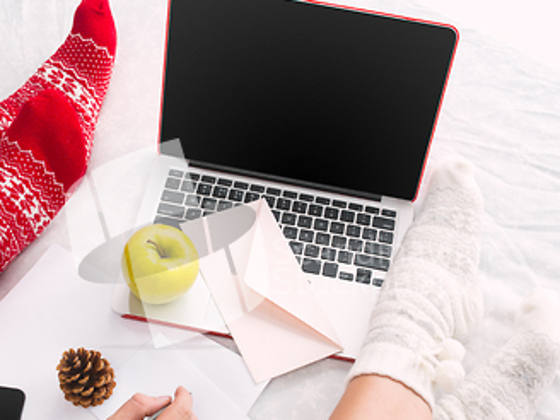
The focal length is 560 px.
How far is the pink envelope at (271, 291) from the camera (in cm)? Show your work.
Opposite edges: (222, 212), (299, 367)
Actual span ~ 21.2 cm
Apparent span = sqrt((299 - 222)**2 + (367 - 212)**2) = 173 px
Depth = focal length * actual span / apparent span = 560 * 21.2 / 173 = 68.6 cm
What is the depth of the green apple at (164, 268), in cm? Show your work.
Opposite edges: (159, 223), (159, 304)
Actual span ~ 9.5 cm
Apparent span = 304 - 223 = 81 px
Depth = focal length * actual span / apparent span = 560 * 9.5 / 81 = 65.7 cm
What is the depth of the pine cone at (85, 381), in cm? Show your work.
Opposite edges: (84, 347), (84, 408)
Actual span ~ 6.5 cm
Apparent span = 408 - 347 = 61 px
Depth = focal length * actual span / apparent span = 560 * 6.5 / 61 = 59.7 cm
